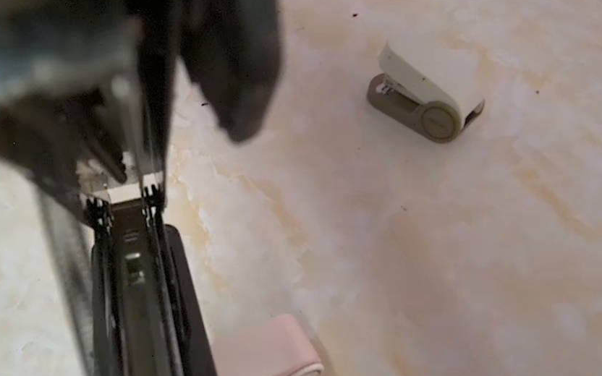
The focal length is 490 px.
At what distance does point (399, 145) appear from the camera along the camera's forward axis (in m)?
0.335

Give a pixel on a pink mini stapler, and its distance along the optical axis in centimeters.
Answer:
[272, 373], 20.4 centimeters

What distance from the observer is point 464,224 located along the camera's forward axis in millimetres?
303

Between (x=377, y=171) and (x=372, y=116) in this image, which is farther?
(x=372, y=116)

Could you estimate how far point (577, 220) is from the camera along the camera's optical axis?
1.030 feet

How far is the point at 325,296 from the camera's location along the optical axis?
26.5 centimetres

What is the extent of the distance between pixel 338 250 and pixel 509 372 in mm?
92

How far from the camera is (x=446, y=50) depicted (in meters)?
0.395

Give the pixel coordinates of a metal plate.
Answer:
(0, 49)

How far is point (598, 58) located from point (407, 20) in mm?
122

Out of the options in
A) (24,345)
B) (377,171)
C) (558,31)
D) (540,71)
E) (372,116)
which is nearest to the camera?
(24,345)

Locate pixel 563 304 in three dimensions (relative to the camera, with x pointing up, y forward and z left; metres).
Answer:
(-0.056, 0.281, -0.122)

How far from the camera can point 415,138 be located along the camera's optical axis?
1.116 feet

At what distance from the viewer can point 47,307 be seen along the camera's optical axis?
0.237 metres

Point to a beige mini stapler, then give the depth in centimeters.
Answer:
(426, 97), 32.7 centimeters

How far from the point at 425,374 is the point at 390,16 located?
0.265 meters

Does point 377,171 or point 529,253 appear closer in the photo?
point 529,253

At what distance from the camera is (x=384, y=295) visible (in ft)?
0.885

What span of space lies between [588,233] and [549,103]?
0.095 metres

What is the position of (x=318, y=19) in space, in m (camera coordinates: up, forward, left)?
(0.121, 0.408, -0.008)
